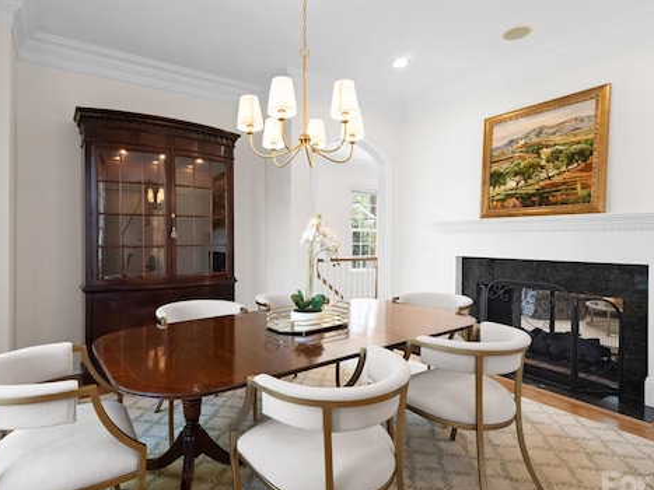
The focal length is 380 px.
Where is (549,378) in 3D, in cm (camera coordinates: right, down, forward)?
(188, 115, 341)

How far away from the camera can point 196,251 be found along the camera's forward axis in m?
3.56

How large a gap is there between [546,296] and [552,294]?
5cm

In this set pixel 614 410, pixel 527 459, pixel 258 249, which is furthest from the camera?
pixel 258 249

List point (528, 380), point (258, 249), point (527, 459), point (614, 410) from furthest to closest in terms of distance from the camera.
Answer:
1. point (258, 249)
2. point (528, 380)
3. point (614, 410)
4. point (527, 459)

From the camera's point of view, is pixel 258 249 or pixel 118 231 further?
pixel 258 249

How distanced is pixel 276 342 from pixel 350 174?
6.26 metres

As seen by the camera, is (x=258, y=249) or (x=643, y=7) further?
(x=258, y=249)

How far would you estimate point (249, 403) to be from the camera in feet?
4.38

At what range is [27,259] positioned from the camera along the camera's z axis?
117 inches

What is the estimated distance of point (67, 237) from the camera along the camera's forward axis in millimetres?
3145

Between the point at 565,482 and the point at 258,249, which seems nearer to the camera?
the point at 565,482

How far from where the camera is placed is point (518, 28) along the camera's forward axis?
315cm

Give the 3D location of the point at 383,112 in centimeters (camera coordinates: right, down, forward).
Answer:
(63, -154, 458)

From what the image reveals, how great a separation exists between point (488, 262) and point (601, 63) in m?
1.84

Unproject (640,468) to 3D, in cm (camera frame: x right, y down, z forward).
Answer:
(164, 118, 213)

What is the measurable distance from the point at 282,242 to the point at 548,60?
2871mm

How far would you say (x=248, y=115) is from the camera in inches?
85.1

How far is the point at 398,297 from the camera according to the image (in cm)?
305

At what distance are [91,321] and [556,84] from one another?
4396 millimetres

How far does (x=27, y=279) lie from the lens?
296 cm

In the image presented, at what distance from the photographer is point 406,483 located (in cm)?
191

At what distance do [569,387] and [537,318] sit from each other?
622mm
